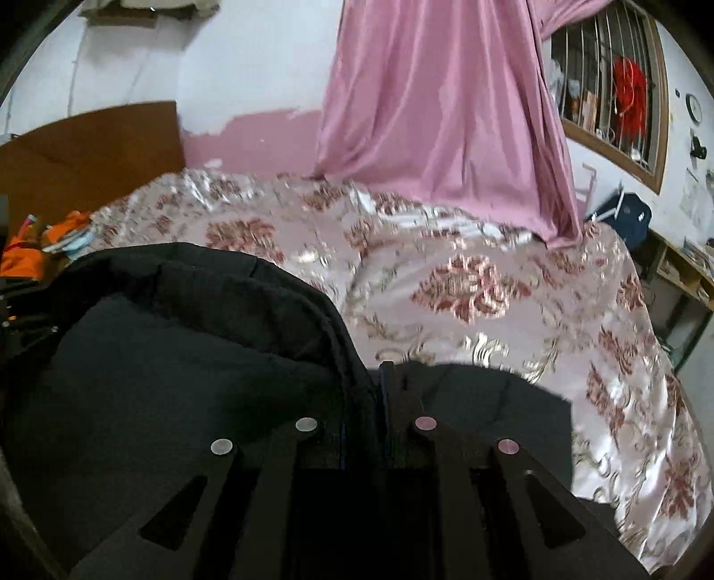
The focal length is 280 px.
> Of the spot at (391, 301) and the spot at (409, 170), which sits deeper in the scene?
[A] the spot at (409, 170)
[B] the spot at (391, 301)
A
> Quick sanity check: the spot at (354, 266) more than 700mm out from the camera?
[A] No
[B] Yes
A
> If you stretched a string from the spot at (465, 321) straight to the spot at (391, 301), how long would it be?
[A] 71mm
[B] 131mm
B
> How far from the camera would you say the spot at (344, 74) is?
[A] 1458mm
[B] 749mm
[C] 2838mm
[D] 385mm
B
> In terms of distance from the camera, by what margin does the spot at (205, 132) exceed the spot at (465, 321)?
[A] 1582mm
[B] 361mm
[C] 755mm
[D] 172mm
C
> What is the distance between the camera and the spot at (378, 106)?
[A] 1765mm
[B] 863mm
B
